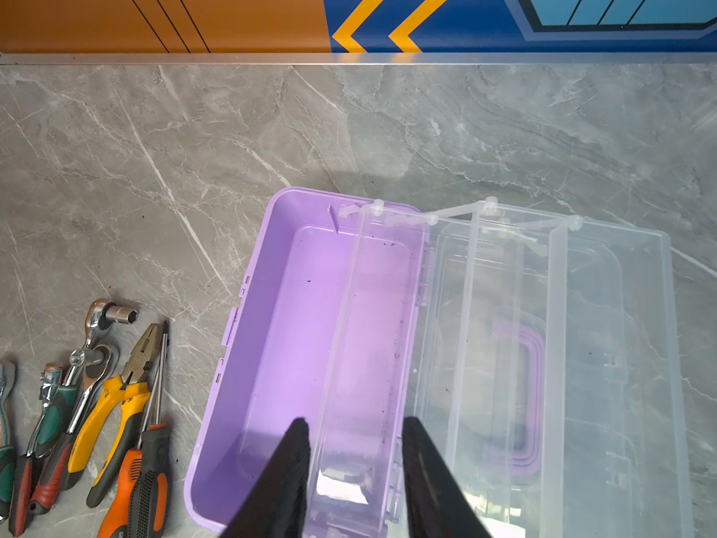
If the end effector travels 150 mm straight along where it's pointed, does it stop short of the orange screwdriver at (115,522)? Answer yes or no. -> no
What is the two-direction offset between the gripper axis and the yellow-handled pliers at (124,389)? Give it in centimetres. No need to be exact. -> 24 cm to the left and 17 cm down
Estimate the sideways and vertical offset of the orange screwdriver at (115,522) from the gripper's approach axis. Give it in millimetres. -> 213 mm to the left and 231 mm down
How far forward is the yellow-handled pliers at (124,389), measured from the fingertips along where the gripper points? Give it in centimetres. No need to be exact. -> 17 cm
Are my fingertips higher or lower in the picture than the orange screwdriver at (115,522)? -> higher
